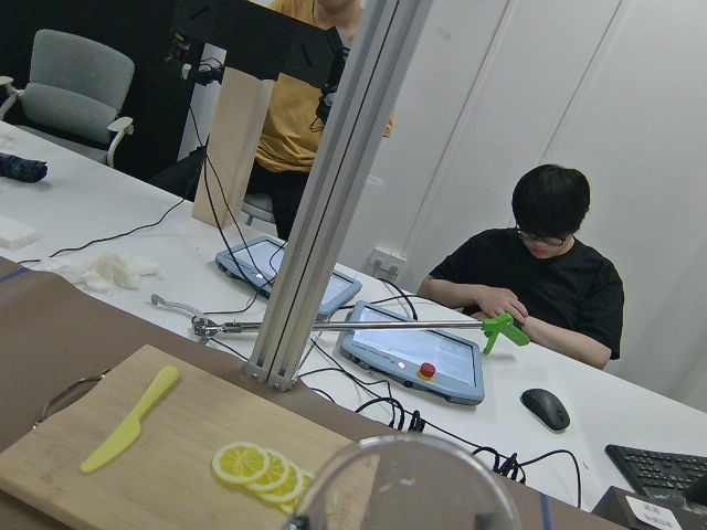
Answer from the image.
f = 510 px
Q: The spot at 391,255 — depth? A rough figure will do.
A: About 262 centimetres.
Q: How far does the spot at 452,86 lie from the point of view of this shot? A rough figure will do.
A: About 232 centimetres.
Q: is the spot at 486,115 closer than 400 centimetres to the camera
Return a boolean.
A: True
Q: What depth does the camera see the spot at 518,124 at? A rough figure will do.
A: About 232 centimetres.
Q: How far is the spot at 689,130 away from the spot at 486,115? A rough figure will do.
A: About 85 centimetres.
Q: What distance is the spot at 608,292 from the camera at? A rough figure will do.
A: About 146 centimetres.
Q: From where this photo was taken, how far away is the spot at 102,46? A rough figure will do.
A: About 231 centimetres.
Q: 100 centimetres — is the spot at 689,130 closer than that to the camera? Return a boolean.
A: False
